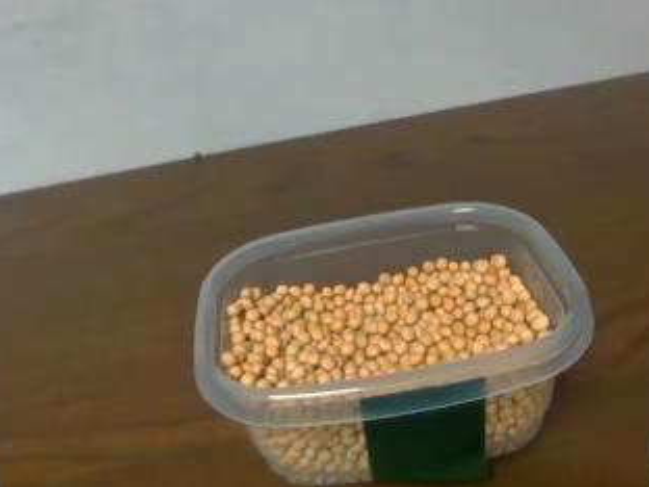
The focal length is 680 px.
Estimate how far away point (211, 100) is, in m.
0.59
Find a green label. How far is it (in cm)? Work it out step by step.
Pixel: (425, 444)
Edges: (368, 436), (484, 430)
Size in the image = sqrt((484 - 368)^2 + (436 - 430)^2) = 116 px
True size ≈ 4.6 cm
Depth = focal length * true size / size in the image = 680 * 4.6 / 116 = 27.0 cm
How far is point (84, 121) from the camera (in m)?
0.59
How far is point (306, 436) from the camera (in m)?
0.26
